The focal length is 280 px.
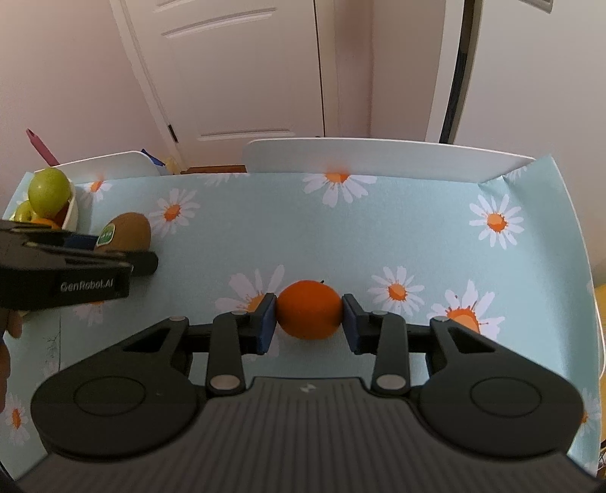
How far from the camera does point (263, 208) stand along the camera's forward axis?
0.232 meters

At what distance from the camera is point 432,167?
225mm

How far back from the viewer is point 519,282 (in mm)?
169

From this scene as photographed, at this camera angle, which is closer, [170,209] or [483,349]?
[483,349]

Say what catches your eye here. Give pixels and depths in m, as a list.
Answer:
- white door (242, 68): 0.987 m
- orange (309, 309): 0.126 m

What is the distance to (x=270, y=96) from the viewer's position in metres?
1.091

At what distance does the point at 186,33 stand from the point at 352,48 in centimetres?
65.9

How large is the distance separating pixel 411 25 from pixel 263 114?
38.34 inches

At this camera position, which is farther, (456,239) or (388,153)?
(388,153)

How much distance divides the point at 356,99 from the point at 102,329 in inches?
45.04

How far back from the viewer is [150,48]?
888 mm

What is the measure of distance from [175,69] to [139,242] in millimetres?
1156

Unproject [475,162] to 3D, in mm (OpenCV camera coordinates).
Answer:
(149, -62, 213)

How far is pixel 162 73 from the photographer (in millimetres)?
993

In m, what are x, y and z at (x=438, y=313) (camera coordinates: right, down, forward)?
(0.087, 0.053, 0.169)

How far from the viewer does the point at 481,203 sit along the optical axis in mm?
216

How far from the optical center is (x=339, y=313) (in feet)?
0.424

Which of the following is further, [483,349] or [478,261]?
[478,261]
